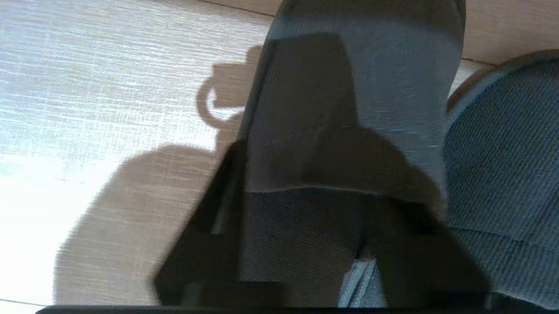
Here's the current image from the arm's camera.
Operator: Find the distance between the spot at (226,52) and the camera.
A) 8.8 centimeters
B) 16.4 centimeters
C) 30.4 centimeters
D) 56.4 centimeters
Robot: B)
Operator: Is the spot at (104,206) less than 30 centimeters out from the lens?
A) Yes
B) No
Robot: A)
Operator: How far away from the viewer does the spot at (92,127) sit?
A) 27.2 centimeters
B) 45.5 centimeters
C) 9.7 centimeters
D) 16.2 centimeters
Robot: D)
